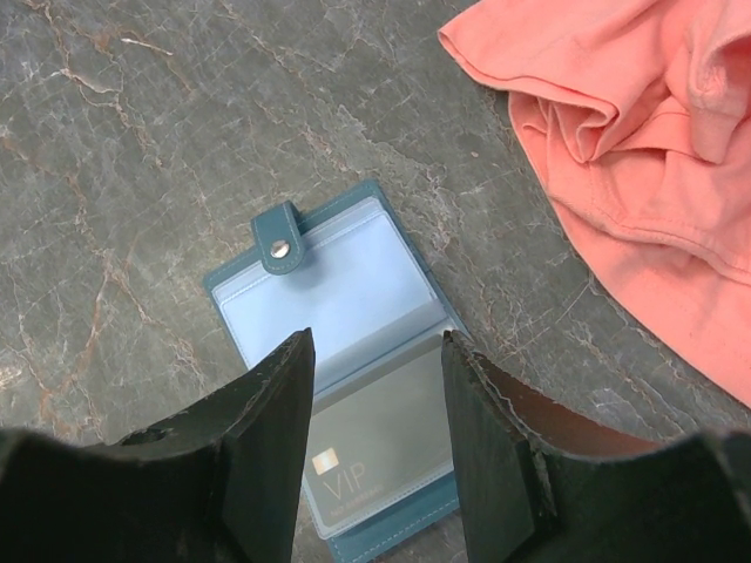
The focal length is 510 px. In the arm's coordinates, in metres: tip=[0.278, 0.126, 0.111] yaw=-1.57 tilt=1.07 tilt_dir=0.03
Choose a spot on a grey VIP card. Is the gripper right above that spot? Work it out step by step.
Grey VIP card: pixel (379, 439)
Where the gripper would land: (390, 353)
Gap right in the picture ≈ -0.005 m
Gap up in the picture ≈ -0.038 m
Picture right, in the arm's axes = (cos(yaw), sin(yaw)) = (cos(-1.57), sin(-1.57)) = (0.001, -1.000)
Picture up, in the arm's axes = (-sin(yaw), cos(yaw)) = (1.000, 0.001)
Move = gap right * picture right + gap up * picture up = -0.005 * (0.001, -1.000) + (-0.038) * (1.000, 0.001) = (-0.038, 0.005) m
Target = tip + move = (0.278, 0.126) + (-0.038, 0.005) = (0.240, 0.131) m
Length of the move = sqrt((-0.038)^2 + 0.005^2) = 0.038 m
Lined up (within 0.02 m)? 0.038 >= 0.02, so no
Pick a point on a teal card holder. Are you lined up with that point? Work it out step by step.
Teal card holder: pixel (331, 276)
Where the gripper would land: (390, 353)
Gap right in the picture ≈ -0.029 m
Gap up in the picture ≈ 0.038 m
Picture right, in the arm's axes = (cos(yaw), sin(yaw)) = (cos(-1.57), sin(-1.57)) = (0.001, -1.000)
Picture up, in the arm's axes = (-sin(yaw), cos(yaw)) = (1.000, 0.001)
Move = gap right * picture right + gap up * picture up = -0.029 * (0.001, -1.000) + 0.038 * (1.000, 0.001) = (0.038, 0.029) m
Target = tip + move = (0.278, 0.126) + (0.038, 0.029) = (0.316, 0.155) m
Length of the move = sqrt(0.038^2 + 0.029^2) = 0.048 m
Lined up (within 0.02 m)? 0.048 >= 0.02, so no
